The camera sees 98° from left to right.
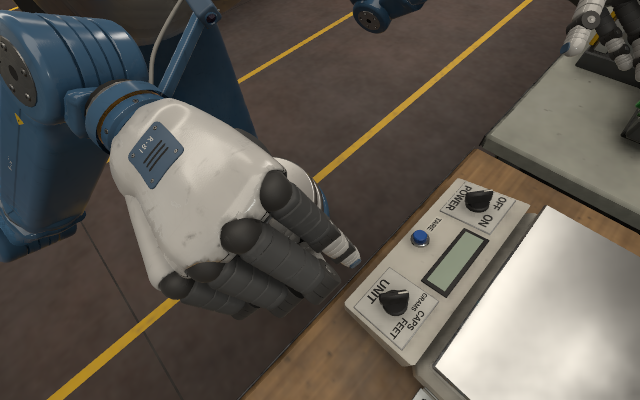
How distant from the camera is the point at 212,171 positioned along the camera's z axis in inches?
6.33

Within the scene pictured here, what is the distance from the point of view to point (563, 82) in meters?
0.653

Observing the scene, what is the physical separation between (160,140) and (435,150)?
5.792ft

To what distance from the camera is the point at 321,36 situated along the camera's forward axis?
2519mm

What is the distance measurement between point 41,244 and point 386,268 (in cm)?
58.6

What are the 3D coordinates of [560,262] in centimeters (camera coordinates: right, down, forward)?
(30.0, 7.8, 35.0)

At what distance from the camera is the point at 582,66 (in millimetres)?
669

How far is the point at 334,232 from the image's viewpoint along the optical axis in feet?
0.665

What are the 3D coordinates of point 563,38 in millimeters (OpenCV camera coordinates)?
(1953, -1296, 2251)

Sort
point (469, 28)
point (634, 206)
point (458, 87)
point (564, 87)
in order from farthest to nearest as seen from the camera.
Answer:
point (469, 28), point (458, 87), point (564, 87), point (634, 206)

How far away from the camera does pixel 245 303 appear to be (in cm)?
19.7

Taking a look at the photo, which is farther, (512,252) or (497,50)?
(497,50)

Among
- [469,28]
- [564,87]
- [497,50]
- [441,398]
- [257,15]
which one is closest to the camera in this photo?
[441,398]

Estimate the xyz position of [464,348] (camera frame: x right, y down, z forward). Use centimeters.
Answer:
(15.9, 16.3, 30.8)

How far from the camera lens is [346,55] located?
7.658ft

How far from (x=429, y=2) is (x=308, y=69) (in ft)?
4.923

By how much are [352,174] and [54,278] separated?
5.503ft

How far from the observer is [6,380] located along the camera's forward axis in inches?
47.74

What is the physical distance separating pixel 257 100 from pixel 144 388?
1.811 meters

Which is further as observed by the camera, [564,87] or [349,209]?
[349,209]

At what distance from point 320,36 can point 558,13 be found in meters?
2.086

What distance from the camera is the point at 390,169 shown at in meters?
1.674

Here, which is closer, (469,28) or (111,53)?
(111,53)
